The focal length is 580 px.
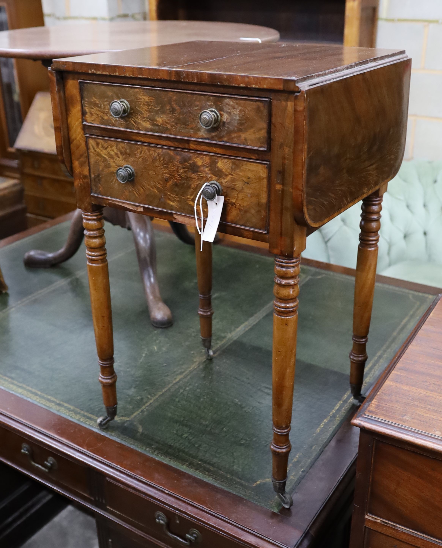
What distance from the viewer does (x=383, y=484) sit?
838 mm

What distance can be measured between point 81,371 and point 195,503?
0.55 meters

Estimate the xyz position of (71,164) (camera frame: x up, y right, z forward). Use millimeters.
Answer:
(210, -288, 1122)

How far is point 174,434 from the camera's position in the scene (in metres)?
1.28

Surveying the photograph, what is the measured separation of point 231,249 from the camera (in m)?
2.22

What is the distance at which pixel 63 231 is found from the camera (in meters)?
2.35

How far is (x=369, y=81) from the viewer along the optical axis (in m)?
0.96

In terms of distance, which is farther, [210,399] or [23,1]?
[23,1]

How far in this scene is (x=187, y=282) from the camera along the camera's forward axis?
77.8 inches

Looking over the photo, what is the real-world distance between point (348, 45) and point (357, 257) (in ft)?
3.84

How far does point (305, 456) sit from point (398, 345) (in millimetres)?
517

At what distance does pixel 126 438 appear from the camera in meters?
1.26

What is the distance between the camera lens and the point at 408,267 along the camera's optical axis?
2027 mm

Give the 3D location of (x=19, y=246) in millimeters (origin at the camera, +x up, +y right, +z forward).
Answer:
(107, -780, 2254)

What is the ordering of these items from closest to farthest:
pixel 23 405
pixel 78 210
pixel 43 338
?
1. pixel 23 405
2. pixel 43 338
3. pixel 78 210

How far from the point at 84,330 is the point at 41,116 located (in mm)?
1610

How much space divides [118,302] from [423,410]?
119 cm

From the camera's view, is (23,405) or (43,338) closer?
(23,405)

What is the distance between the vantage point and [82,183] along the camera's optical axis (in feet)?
3.67

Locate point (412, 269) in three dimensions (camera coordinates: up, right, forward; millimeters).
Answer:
(15, 659, 2008)

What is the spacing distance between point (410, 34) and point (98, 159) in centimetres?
162

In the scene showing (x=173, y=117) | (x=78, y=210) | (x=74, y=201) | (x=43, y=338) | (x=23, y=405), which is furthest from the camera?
(x=74, y=201)

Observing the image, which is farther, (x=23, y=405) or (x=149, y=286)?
(x=149, y=286)
